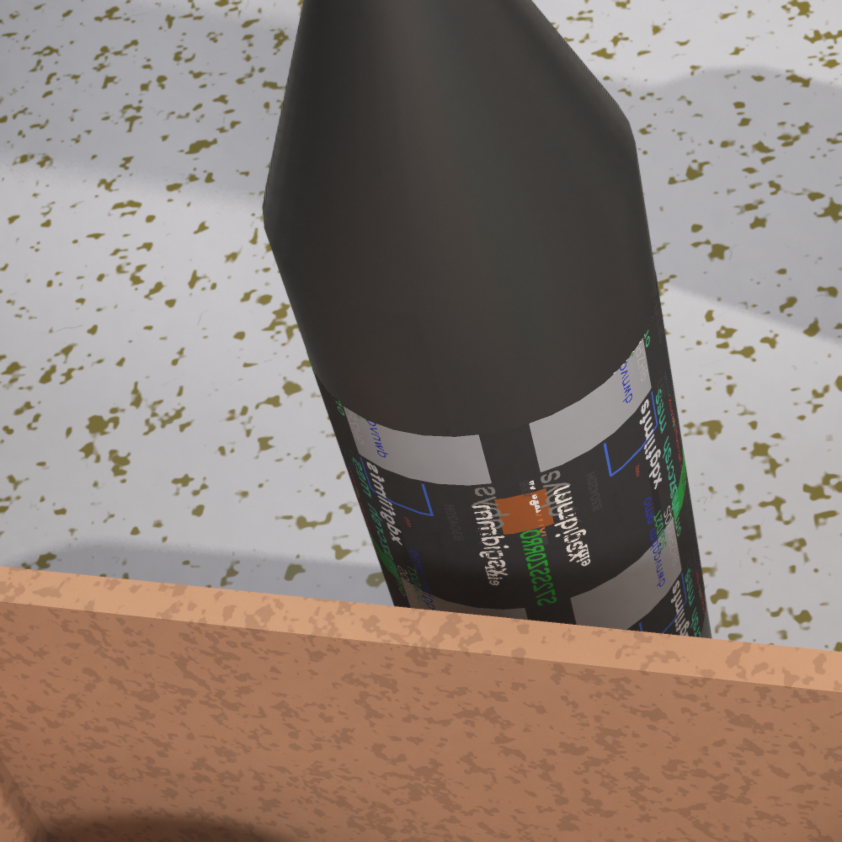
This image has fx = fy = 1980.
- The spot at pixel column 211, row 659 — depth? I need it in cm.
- 42.7 cm
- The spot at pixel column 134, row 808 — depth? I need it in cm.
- 49.2 cm
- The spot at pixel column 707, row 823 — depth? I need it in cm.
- 42.4 cm
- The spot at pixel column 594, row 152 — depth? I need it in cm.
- 37.5 cm
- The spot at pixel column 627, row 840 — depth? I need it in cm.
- 43.9 cm
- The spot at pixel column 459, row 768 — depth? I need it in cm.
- 43.4 cm
